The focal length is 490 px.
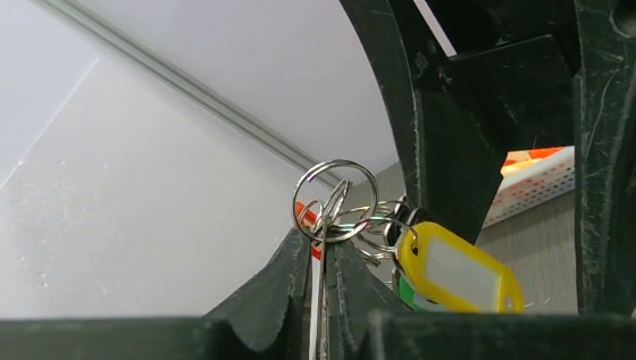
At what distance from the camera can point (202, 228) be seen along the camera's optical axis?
89.6 centimetres

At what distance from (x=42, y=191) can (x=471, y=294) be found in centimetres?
76.6

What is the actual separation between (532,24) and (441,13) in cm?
3.9

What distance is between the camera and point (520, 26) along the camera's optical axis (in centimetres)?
16.5

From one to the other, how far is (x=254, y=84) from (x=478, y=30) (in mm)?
801

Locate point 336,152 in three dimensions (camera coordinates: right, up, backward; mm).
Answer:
(41, 59, -1059)

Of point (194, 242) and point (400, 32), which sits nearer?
point (400, 32)

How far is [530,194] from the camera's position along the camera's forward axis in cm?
61.6

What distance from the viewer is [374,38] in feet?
0.58

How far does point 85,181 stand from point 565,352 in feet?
2.81

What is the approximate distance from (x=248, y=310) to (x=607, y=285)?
9.2cm

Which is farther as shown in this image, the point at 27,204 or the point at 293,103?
the point at 293,103

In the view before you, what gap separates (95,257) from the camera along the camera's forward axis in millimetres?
764

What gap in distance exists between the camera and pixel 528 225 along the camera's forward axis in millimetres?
649

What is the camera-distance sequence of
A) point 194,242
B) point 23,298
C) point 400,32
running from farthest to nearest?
point 194,242, point 23,298, point 400,32

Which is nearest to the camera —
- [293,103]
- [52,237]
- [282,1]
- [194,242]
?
[52,237]

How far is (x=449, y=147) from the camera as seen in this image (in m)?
0.18

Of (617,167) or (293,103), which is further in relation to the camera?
(293,103)

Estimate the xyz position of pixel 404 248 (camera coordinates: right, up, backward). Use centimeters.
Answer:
(2.4, -1.9, -13.7)

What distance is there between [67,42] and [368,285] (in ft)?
3.02

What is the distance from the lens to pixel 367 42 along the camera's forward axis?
0.18 metres

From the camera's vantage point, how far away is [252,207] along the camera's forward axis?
0.98 meters

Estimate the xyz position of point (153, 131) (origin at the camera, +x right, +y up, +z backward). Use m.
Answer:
(-0.301, 0.090, -0.904)
